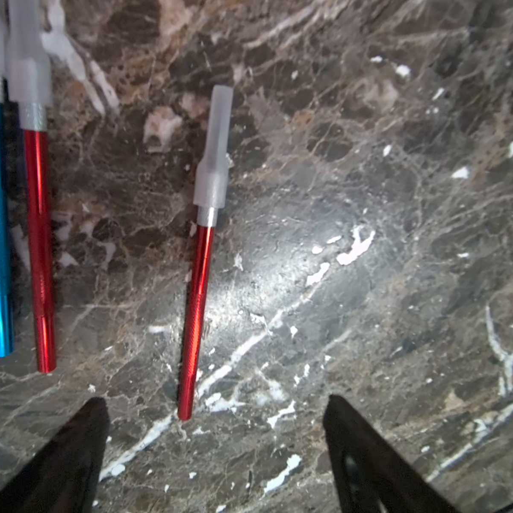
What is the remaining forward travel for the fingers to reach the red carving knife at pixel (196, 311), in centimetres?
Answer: 4.1 centimetres
